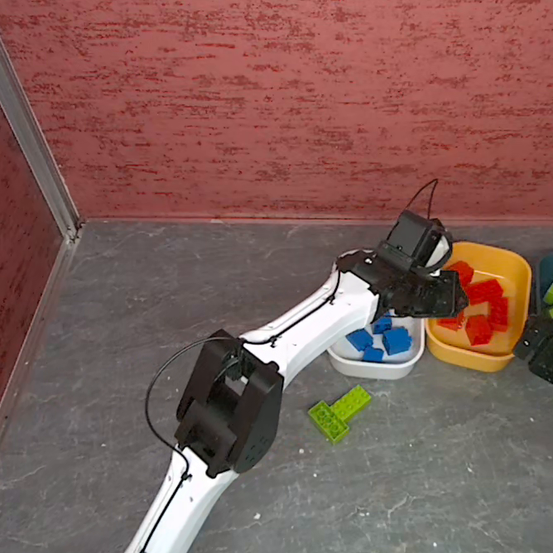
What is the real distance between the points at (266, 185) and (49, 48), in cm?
43.7
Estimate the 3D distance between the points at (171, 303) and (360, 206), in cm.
42.5
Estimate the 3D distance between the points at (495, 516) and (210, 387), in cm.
50.2
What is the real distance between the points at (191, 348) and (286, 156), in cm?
39.9
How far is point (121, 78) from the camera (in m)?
1.02
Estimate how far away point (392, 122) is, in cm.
107.8
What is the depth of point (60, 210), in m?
1.22
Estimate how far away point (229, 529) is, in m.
0.85
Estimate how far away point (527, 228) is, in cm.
123.5
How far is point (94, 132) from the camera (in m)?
1.11
